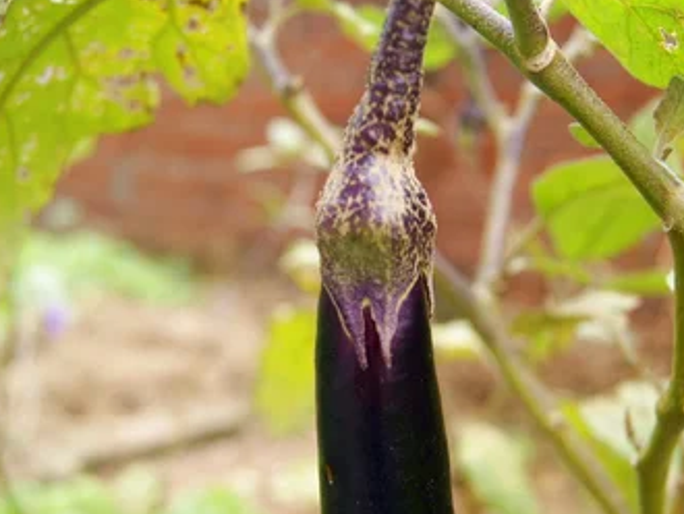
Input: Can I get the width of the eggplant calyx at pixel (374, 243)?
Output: 2.9 cm
